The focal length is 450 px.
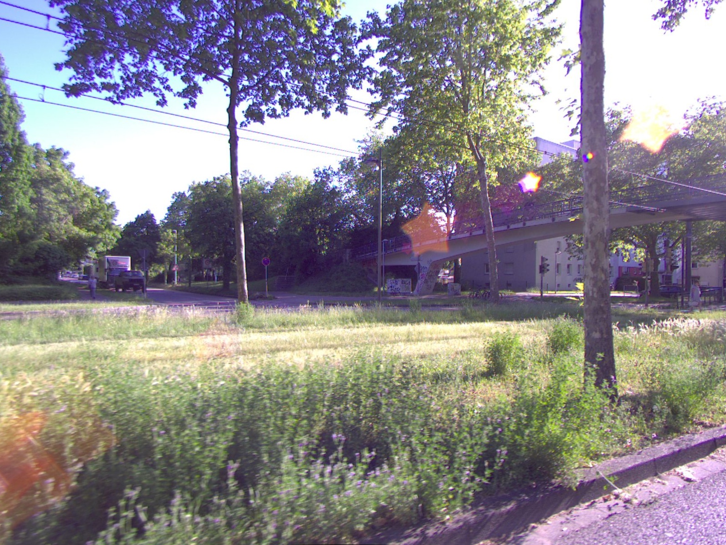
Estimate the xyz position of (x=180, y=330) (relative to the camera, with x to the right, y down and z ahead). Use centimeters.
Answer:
(-435, 133, 1047)

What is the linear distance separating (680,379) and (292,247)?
42340mm

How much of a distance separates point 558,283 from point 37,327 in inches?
2336

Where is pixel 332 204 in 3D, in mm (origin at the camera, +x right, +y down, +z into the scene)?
(-3198, -6756, 46044)

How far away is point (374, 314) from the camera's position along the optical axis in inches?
561

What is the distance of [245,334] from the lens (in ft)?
29.9

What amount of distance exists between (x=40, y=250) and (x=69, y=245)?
6.28 meters

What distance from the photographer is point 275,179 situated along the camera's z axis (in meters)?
73.9

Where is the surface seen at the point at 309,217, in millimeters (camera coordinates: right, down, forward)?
(-5338, -5278, 44543)

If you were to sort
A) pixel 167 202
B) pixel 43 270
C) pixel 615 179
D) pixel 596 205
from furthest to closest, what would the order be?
pixel 167 202 > pixel 615 179 > pixel 43 270 > pixel 596 205

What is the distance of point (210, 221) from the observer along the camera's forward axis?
35.7m

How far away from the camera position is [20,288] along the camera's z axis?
24.8 m

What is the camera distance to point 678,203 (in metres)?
22.6

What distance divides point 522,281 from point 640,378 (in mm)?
53388

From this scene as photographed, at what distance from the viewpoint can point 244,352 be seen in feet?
25.5

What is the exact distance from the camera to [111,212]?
42095mm

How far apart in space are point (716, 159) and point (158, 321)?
3948cm

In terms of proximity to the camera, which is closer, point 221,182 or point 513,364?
point 513,364

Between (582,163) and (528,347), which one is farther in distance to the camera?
(528,347)

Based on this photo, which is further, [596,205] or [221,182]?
[221,182]

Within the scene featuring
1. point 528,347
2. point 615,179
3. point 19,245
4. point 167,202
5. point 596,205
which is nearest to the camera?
point 596,205

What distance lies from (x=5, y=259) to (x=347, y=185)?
3553 centimetres

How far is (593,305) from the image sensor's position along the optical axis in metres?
4.98
